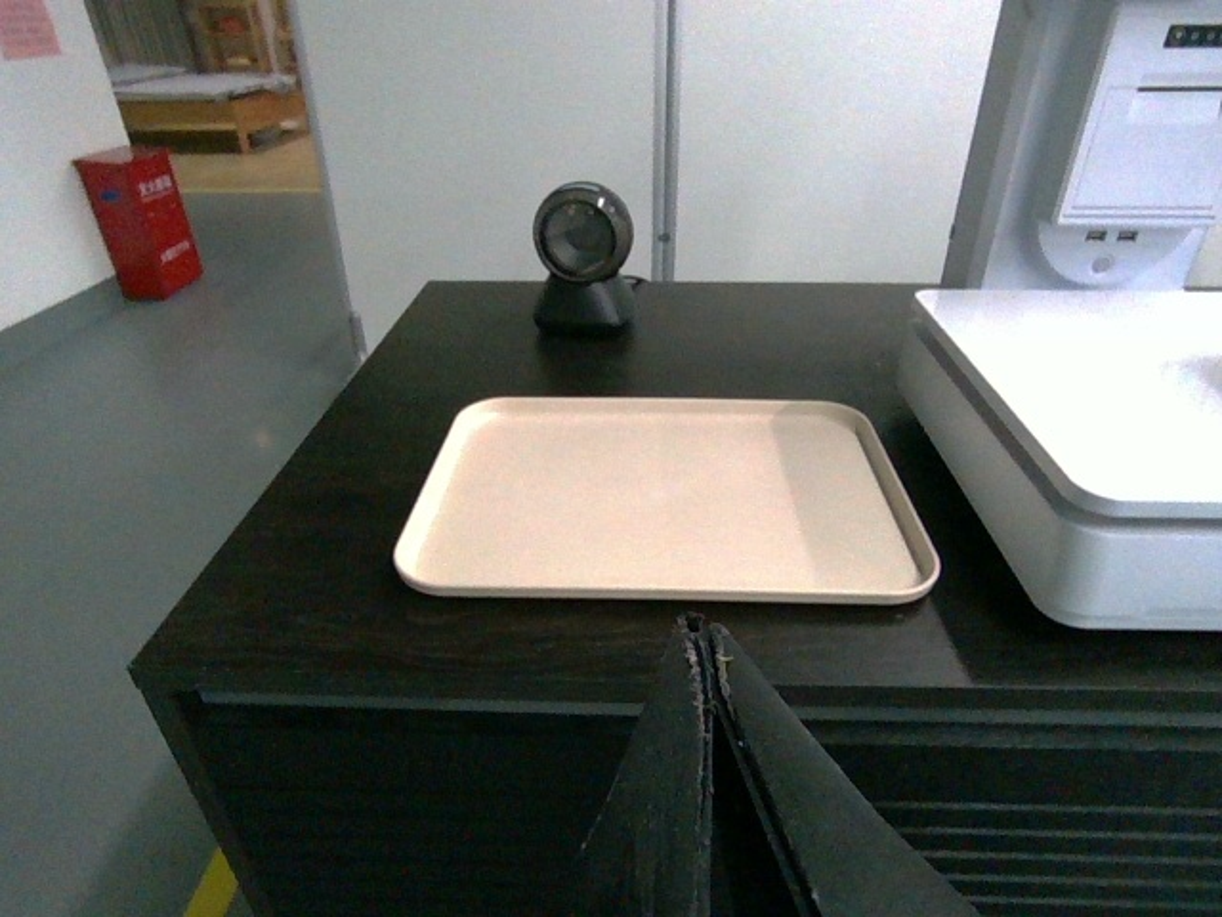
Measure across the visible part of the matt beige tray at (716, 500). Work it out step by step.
True size ~ 30.0 cm
Opposite edges: (420, 494), (909, 504)
Apparent size = sqrt((909 - 420)**2 + (504 - 494)**2) = 489 px
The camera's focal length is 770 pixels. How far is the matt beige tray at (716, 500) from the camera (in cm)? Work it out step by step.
Distance = focal length * true size / apparent size = 770 * 30.0 / 489 = 47.2 cm
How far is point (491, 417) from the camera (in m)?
0.583
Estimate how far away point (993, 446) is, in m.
0.422
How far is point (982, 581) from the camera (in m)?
0.419
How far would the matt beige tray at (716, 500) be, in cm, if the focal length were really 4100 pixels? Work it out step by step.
Distance = focal length * true size / apparent size = 4100 * 30.0 / 489 = 251.5 cm
